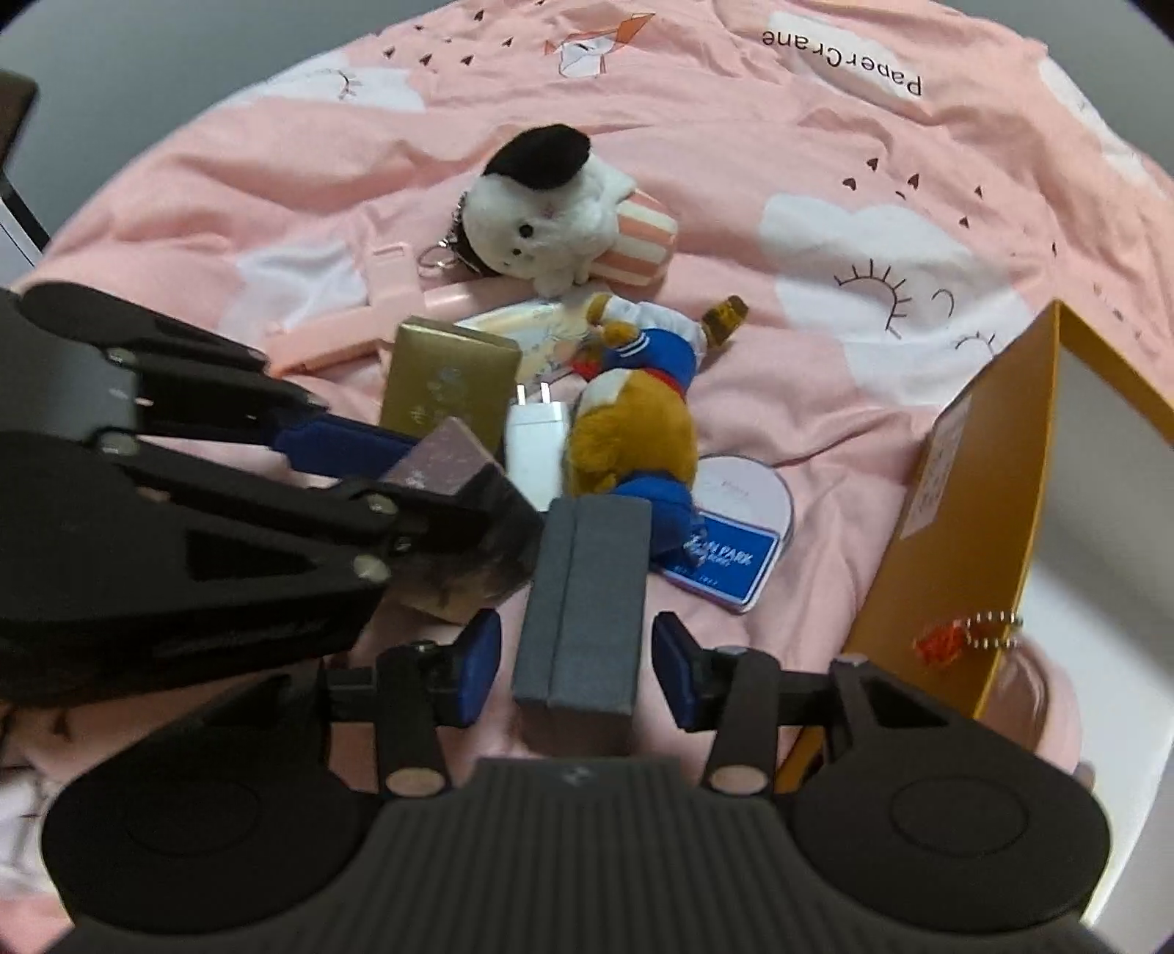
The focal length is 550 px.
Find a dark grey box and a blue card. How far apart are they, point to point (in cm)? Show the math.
Dark grey box: at (585, 606), depth ≈ 14.2 cm
Blue card: at (723, 566), depth ≈ 23.7 cm
Gap in the image plane ≈ 6.2 cm
Depth gap = 23.7 − 14.2 = 9.5 cm
Total distance = √(gap in the image plane² + depth gap²) = √(6.2² + 9.5²) = 11.3 cm
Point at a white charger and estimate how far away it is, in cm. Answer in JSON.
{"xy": [538, 448], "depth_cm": 26.9}
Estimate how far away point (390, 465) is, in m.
0.164
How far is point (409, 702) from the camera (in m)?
0.078
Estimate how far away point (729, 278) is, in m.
0.303
